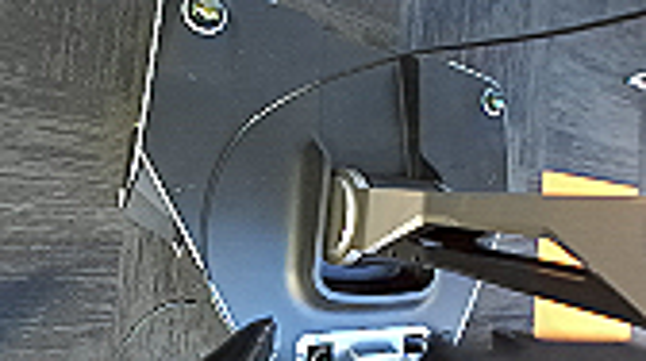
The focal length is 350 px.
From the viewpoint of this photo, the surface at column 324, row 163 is forty-five centimetres away.
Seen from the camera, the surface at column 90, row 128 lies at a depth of sixty-one centimetres.
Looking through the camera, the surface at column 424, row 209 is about thirty-three centimetres away.
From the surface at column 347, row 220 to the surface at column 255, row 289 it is fourteen centimetres.
